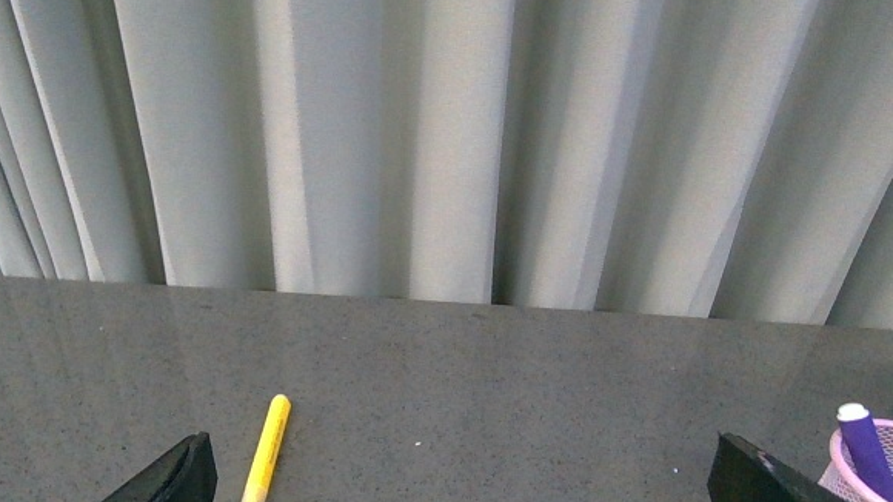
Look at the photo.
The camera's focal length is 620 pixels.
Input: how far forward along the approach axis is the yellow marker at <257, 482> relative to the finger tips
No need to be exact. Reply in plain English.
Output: For the fingertips to be even with the yellow marker at <257, 482>, the arm must advance 23 cm.
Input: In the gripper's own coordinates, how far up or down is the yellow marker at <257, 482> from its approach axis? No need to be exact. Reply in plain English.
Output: The TCP, moving up or down in the gripper frame to center on the yellow marker at <257, 482>, needs to go 23 cm down.
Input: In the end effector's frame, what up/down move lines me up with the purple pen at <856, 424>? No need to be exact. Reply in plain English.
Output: The gripper's vertical error to the purple pen at <856, 424>, expressed in its own frame, is 15 cm down.
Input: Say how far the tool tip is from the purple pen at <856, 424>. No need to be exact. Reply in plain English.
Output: The purple pen at <856, 424> is located 34 cm from the end effector's fingertips.
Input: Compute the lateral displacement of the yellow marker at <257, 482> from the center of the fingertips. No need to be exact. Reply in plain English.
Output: In the left-right direction, the yellow marker at <257, 482> is displaced from the claw by 11 cm left.
